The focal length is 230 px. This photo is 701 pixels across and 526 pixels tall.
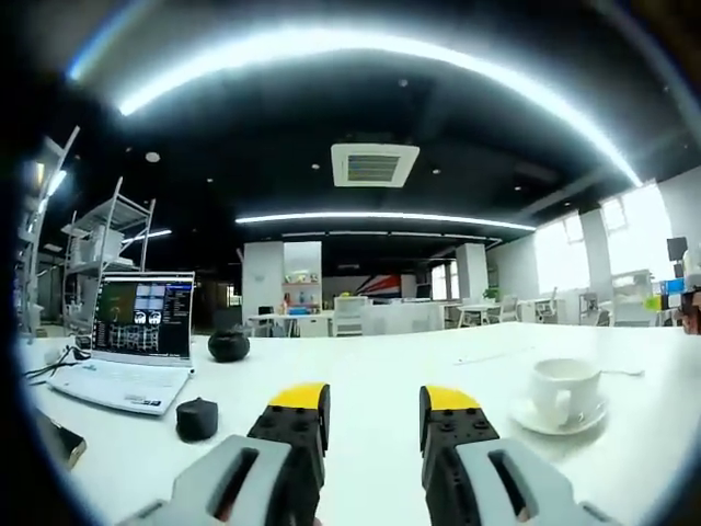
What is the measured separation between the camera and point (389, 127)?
1.989 meters

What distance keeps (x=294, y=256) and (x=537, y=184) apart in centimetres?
448.0

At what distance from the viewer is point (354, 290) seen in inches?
209.53

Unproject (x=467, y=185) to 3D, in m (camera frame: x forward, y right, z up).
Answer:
(3.111, 1.501, 1.466)

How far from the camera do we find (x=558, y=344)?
51.5 cm

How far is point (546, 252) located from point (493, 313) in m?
2.466

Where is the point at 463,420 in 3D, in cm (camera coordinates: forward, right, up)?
(7.3, 3.7, -5.4)

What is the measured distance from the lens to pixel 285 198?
10.756 feet

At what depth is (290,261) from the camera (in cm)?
407.2

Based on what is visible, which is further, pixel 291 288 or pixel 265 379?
pixel 291 288

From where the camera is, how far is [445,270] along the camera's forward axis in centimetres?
573.5

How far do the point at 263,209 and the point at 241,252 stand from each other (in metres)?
2.130

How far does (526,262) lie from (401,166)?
4619 mm

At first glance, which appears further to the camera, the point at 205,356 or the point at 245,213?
the point at 245,213

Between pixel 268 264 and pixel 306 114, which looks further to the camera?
pixel 268 264

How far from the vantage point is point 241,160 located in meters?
2.194

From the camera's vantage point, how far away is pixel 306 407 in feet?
0.267

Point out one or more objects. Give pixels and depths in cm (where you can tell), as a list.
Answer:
- phone (49,437)
- white saucer (559,422)
- small black puck (197,419): 18.7 cm
- white coffee cup (564,384)
- open laptop (129,352)
